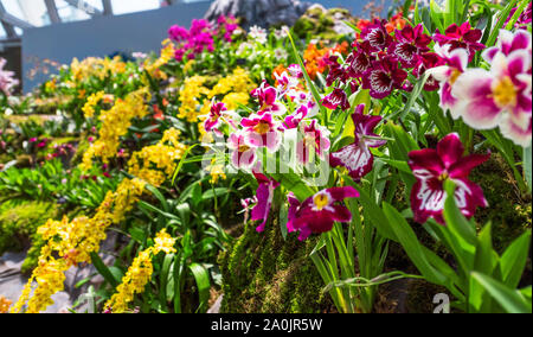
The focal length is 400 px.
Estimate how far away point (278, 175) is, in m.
0.51
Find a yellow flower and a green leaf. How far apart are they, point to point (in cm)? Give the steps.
Yellow flower: pixel (140, 273), depth ≈ 80.6 cm
Green leaf: pixel (201, 285), depth ≈ 89.9 cm
Gap in the image plane ≈ 12.0 cm
Depth gap = 89.9 - 80.6 = 9.3 cm
Distance = √(gap in the image plane² + depth gap²) = √(12.0² + 9.3²) = 15.2 cm
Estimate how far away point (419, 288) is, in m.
0.54
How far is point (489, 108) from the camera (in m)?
0.37
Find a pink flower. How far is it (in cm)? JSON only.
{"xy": [440, 173], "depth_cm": 41.0}
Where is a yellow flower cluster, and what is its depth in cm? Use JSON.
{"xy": [74, 245], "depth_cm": 86.8}
